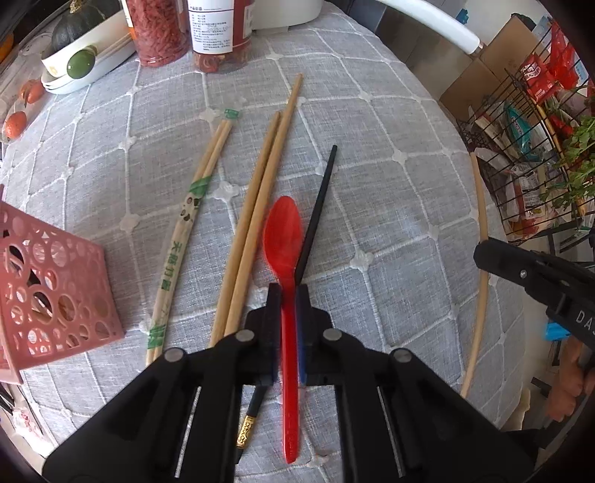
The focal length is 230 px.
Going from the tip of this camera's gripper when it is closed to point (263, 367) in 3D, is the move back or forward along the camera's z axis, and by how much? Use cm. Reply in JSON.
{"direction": "back", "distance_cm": 6.2}

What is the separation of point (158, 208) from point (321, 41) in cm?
25.7

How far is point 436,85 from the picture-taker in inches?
28.17

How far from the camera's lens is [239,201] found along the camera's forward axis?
145 millimetres

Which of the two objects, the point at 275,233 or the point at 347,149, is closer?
the point at 275,233

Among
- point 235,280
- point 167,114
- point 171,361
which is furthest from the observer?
point 167,114

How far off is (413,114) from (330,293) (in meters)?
0.198

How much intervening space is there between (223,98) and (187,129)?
0.042 m

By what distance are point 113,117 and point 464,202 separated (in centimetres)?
34.2

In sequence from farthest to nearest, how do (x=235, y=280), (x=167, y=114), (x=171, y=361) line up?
(x=167, y=114) > (x=235, y=280) > (x=171, y=361)

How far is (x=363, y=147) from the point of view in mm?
169

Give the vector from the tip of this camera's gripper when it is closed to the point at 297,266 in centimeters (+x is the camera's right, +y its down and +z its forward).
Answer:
(0.6, -1.5, 0.7)

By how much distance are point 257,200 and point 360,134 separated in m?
0.105

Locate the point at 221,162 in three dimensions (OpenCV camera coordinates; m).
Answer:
(-0.046, -0.049, 0.150)

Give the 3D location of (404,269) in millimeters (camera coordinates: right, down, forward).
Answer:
(85, 26, 149)

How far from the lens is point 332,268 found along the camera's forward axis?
0.470 feet

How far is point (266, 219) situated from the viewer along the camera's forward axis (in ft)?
0.463

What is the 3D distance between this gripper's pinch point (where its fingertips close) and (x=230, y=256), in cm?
3.9

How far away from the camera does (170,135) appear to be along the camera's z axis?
14.9cm

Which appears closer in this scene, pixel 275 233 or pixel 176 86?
pixel 275 233

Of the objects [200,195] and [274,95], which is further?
[274,95]

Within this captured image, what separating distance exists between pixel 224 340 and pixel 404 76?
31.3 centimetres

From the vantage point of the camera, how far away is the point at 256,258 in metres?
0.138

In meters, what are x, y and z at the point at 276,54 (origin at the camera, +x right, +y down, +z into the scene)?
(-0.012, -0.185, 0.183)

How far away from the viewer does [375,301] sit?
14.1cm

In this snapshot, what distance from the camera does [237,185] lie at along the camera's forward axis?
14.8cm

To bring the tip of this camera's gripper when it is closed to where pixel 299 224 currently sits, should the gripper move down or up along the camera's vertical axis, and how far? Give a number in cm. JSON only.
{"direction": "up", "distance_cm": 4.1}
